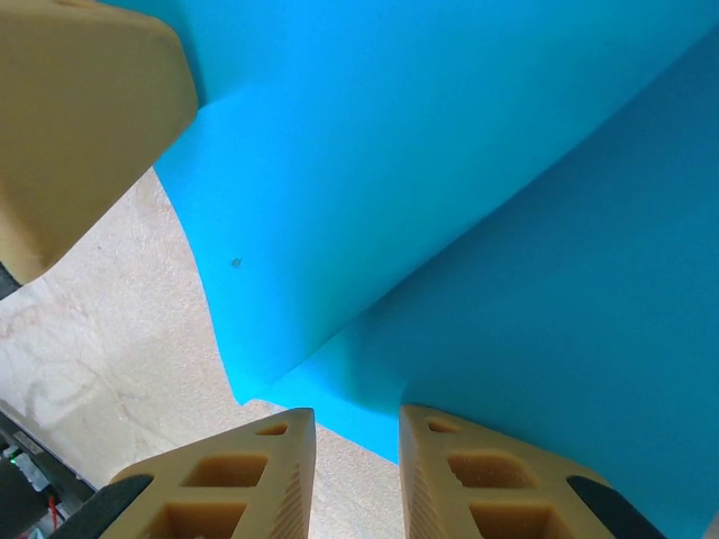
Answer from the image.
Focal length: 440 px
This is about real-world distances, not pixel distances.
How far is point (82, 367) located from point (281, 113)? Tell me briefly. Answer: 7.6 inches or so.
Tell me by how much point (82, 367) is farther from the camera than point (555, 285). Answer in a sentence. Answer: The gap is 5.7 inches.
In this picture, how far from the camera is point (203, 165)? Tell me briefly. Answer: Somewhere near 3.5 inches.
Camera distance of point (21, 496)? Answer in a sentence. Answer: It's 14.2 inches away.
What distance is point (275, 82) from the camera at? Tell me briefly. Answer: Depth: 2.8 inches.
